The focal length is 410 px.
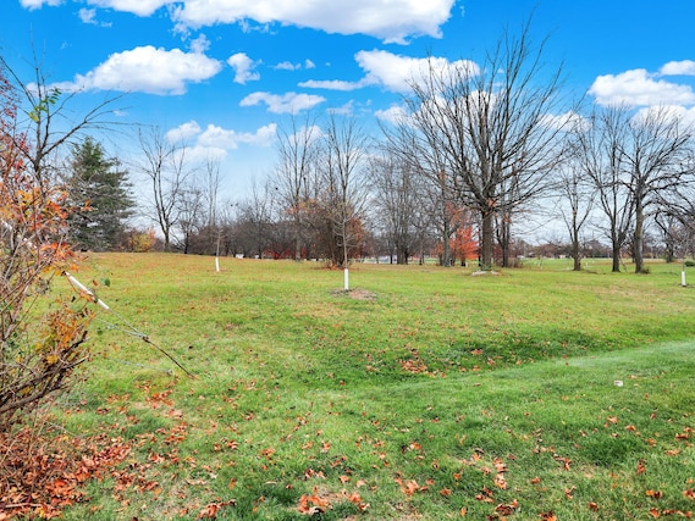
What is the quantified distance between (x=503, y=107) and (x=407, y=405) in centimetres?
1741

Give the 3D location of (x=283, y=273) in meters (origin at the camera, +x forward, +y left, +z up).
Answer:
(18.97, 2.93, -0.62)

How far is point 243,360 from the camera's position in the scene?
7.15 m

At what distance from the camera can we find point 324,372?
679cm

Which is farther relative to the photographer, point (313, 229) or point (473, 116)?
point (313, 229)

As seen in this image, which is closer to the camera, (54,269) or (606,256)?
(54,269)

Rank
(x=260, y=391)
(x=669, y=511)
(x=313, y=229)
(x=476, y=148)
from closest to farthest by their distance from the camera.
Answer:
(x=669, y=511), (x=260, y=391), (x=476, y=148), (x=313, y=229)

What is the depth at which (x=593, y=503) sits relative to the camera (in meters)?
2.99

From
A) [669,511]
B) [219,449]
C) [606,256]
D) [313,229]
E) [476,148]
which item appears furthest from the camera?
[606,256]

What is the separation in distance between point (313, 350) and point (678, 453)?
5517 millimetres

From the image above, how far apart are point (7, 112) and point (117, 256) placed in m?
25.1

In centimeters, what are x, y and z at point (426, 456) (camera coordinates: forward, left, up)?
(392, -77, -190)

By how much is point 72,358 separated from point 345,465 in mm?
2472

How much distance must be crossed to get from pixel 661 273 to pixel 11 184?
31.5 meters

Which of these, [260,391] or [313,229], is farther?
[313,229]

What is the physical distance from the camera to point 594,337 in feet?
29.5

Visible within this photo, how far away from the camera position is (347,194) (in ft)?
77.7

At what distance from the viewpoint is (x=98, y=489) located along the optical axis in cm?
339

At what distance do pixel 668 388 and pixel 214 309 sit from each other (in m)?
8.92

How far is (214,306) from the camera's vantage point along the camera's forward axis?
10.4 m

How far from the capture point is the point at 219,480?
11.8ft

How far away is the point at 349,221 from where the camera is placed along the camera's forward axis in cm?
2267

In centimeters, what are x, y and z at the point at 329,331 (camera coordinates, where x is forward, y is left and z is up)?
(880, 39, -153)
